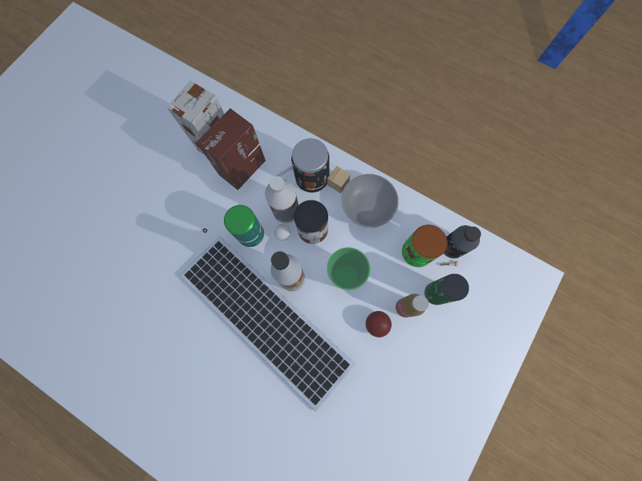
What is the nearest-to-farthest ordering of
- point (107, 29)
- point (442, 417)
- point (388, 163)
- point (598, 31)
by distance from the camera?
point (442, 417)
point (107, 29)
point (388, 163)
point (598, 31)

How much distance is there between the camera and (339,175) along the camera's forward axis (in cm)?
84.6

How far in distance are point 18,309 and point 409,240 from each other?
0.915 meters

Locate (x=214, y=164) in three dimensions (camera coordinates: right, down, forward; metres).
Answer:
(-0.245, -0.175, 0.807)

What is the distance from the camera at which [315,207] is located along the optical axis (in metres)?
0.753

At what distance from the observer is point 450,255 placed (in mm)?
814

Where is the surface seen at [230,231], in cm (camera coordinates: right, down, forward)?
(-18.9, -1.9, 73.2)

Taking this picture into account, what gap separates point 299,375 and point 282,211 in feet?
1.179

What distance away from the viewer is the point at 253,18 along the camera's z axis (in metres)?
2.092

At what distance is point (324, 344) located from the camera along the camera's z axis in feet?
2.532

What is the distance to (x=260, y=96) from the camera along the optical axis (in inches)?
77.06

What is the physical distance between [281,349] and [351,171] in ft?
1.522

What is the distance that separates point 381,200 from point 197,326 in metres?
0.527

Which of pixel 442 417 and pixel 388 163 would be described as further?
pixel 388 163

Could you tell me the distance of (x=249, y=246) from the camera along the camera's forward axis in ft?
2.745

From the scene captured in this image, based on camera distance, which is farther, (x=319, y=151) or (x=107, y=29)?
(x=107, y=29)

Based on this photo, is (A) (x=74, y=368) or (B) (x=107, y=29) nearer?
(A) (x=74, y=368)

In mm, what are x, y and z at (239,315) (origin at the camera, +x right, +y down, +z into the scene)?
(-184, 169, 790)

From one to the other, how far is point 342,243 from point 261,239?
19.4cm

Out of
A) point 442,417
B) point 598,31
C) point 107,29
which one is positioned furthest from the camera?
point 598,31

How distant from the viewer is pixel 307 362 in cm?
76.3

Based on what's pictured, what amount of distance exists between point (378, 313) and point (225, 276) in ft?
1.174

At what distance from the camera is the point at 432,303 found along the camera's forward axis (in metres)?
0.792
